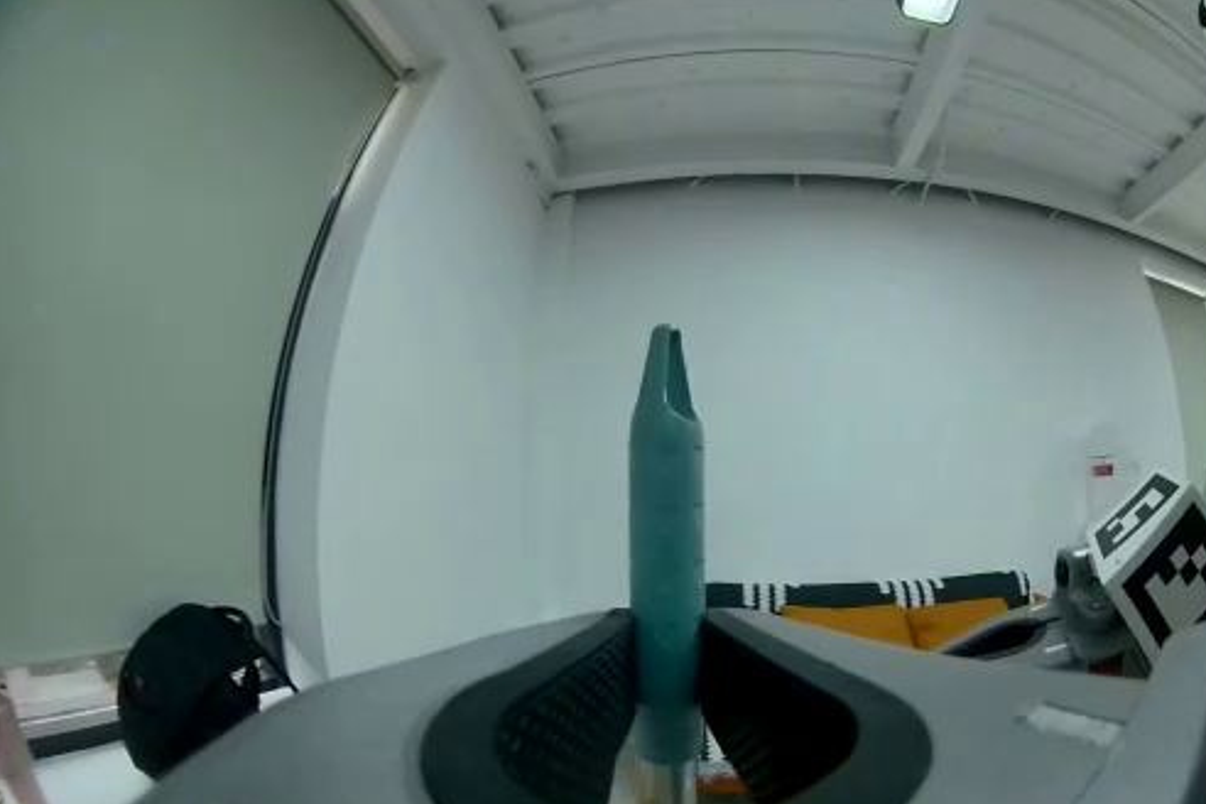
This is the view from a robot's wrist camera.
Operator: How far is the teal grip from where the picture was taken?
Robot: 9.3 centimeters.
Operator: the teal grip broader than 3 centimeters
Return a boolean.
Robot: False
